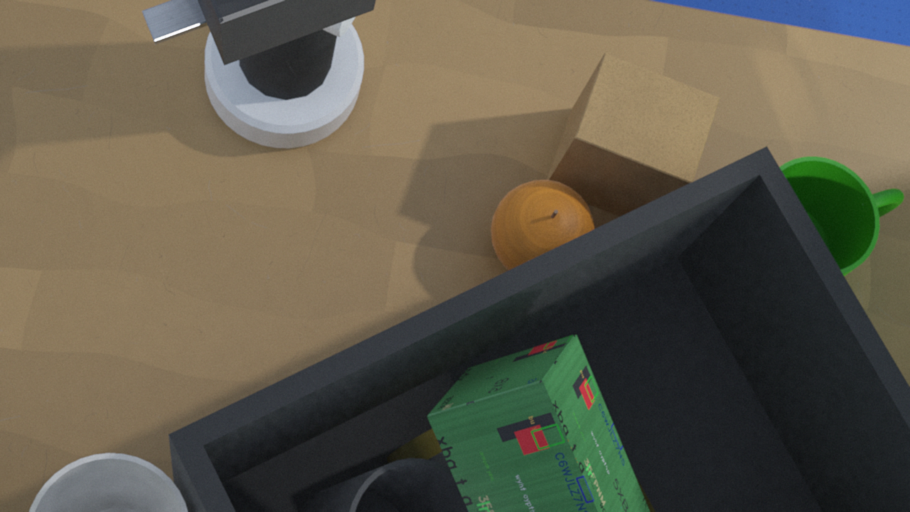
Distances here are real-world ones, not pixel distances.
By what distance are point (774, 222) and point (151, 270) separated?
15.56 inches

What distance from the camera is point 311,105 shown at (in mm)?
1025

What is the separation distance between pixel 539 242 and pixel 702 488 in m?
0.20

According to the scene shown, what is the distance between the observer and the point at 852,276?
1087 mm

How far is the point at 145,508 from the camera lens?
949 mm

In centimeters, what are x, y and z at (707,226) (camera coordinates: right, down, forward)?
(16.1, -1.9, 100.2)

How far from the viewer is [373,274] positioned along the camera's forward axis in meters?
1.03

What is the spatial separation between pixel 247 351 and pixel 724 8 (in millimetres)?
1051

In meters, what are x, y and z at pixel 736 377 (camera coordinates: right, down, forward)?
(0.189, 0.082, 1.049)

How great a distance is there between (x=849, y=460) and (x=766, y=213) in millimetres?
166

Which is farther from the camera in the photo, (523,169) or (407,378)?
(523,169)

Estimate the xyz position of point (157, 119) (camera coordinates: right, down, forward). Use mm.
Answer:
(-198, -90, 1043)

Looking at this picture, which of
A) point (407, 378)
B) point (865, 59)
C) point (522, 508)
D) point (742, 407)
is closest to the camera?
point (522, 508)

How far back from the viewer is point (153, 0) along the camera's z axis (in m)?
1.07

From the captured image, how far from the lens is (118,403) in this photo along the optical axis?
0.98 metres

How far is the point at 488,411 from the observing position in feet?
2.72

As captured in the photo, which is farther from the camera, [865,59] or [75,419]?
[865,59]

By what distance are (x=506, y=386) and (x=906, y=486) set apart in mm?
256

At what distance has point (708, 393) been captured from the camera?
1043mm

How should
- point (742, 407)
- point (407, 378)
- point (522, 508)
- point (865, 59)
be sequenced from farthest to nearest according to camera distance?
point (865, 59) → point (742, 407) → point (407, 378) → point (522, 508)

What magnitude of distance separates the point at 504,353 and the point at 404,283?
0.264 ft

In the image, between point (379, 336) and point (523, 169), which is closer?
point (379, 336)

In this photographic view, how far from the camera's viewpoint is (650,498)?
101.6cm
